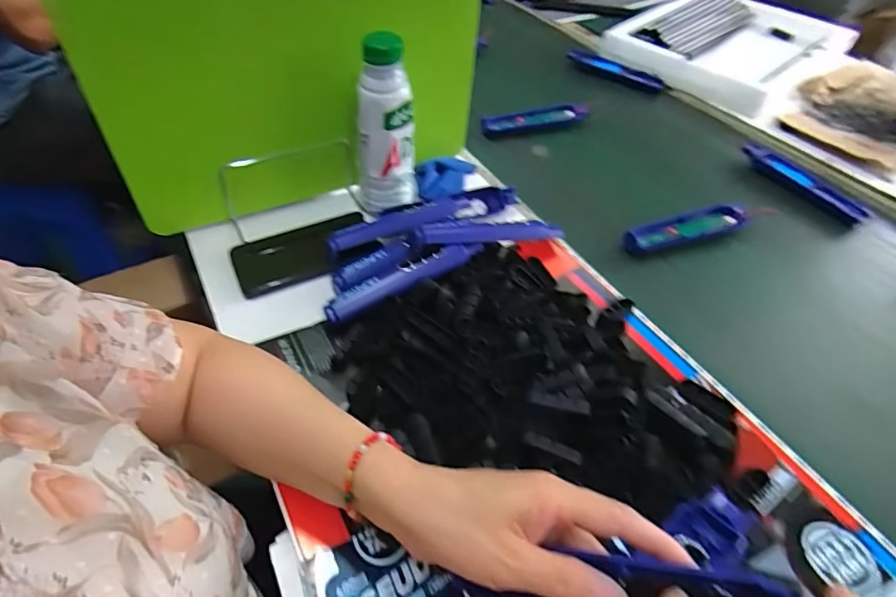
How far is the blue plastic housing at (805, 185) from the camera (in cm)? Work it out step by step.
Endpoints: (742, 147), (864, 221)
Actual size ≈ 19.1 cm
Size in pixels = √((864 - 742)² + (221 - 147)²) = 143 px
Focal length ≈ 490 px
Depth = focal length × actual size / size in pixels = 490 × 19.1 / 143 = 65.4 cm
